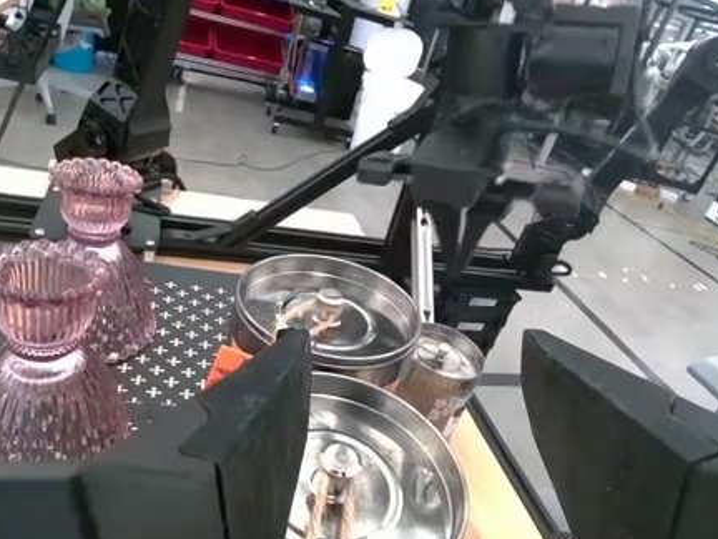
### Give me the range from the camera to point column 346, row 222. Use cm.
82.7

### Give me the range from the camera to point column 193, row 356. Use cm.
29.7

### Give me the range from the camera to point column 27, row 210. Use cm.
59.8

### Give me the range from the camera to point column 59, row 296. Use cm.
18.4

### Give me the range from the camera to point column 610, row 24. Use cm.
36.3

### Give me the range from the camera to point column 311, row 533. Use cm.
13.0

